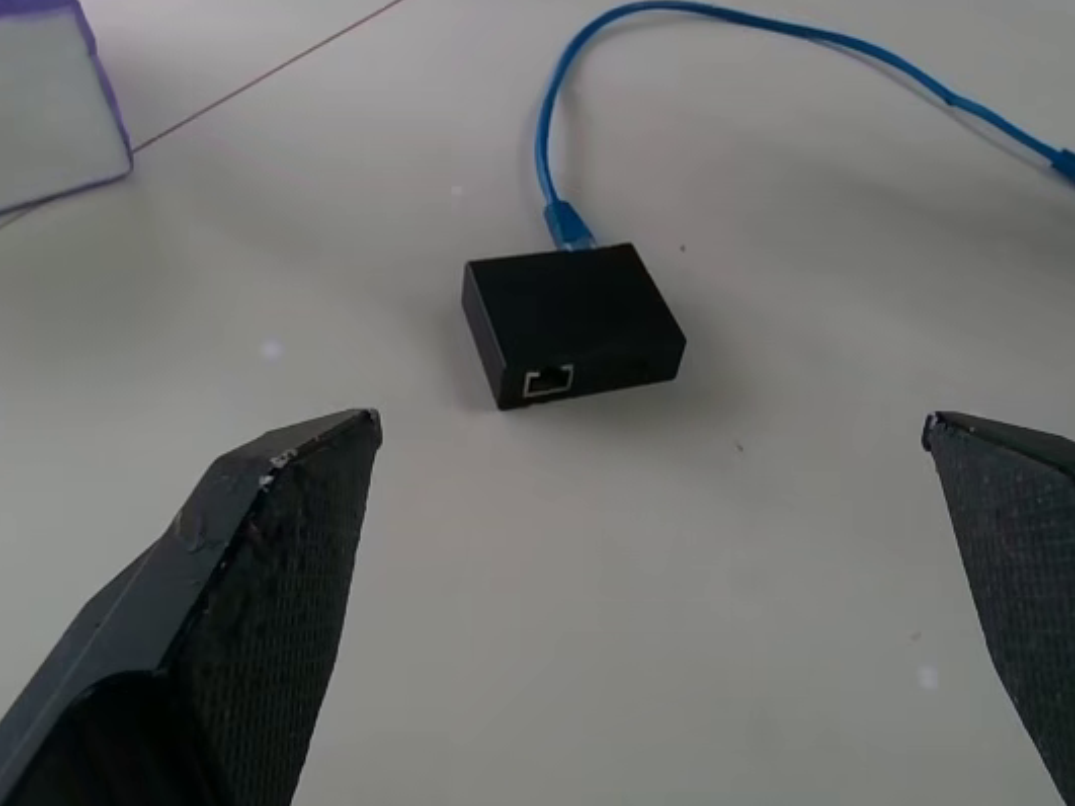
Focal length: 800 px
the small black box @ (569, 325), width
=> 5.3 centimetres
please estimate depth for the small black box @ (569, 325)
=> 21.5 centimetres
